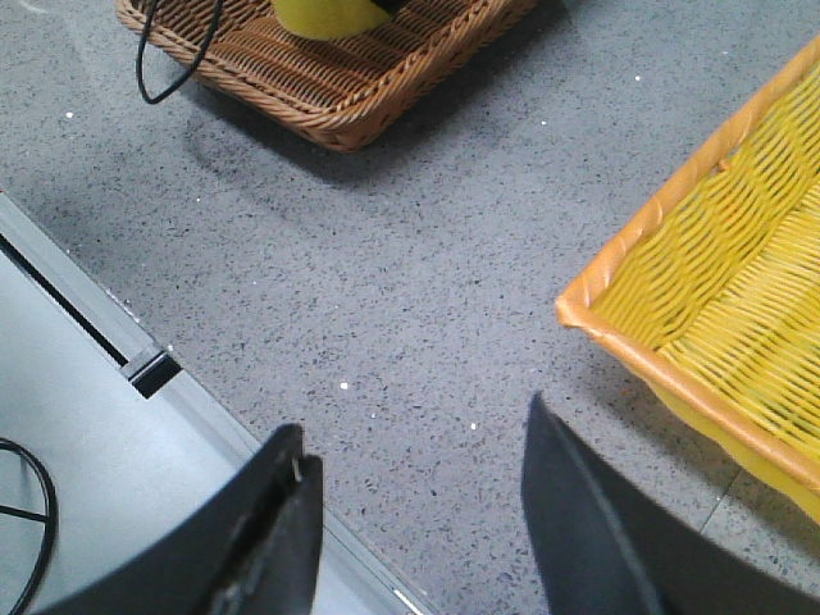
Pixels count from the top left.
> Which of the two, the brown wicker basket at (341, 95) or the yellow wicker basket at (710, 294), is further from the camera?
brown wicker basket
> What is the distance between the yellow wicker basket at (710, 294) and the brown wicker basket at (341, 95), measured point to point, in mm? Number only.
286
